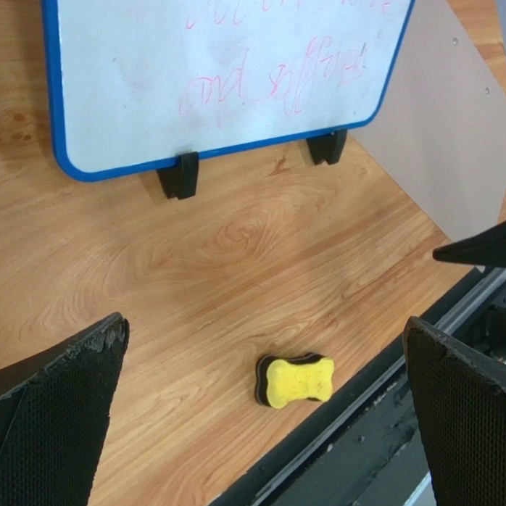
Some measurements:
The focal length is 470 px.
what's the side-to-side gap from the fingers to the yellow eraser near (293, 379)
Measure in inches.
0.8 in to the right
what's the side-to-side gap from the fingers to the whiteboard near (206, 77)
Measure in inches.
1.4 in to the left
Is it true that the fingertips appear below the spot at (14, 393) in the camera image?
no
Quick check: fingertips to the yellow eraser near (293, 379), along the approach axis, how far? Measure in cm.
8.6 cm
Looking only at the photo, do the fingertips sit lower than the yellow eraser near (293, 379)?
no
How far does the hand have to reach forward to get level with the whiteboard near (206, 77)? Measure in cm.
17.9 cm
